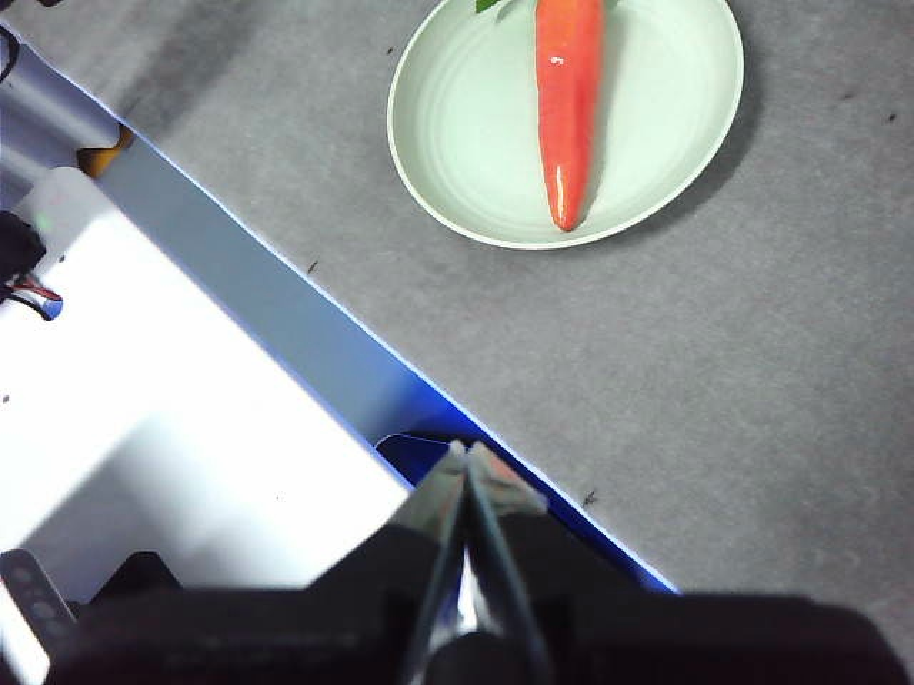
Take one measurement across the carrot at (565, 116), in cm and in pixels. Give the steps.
True size ~ 3.1 cm
Edge pixels: (539, 116), (594, 116)
Size in pixels = 594 - 539 = 55 px
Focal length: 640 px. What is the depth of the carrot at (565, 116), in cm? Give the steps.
Distance from the camera = focal length * true size / size in pixels = 640 * 3.1 / 55 = 36.1 cm
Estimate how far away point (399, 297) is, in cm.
38.0
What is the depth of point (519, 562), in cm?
8.6
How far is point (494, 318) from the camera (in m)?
0.360
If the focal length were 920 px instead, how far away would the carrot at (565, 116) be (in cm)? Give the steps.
Distance from the camera = focal length * true size / size in pixels = 920 * 3.1 / 55 = 51.9 cm
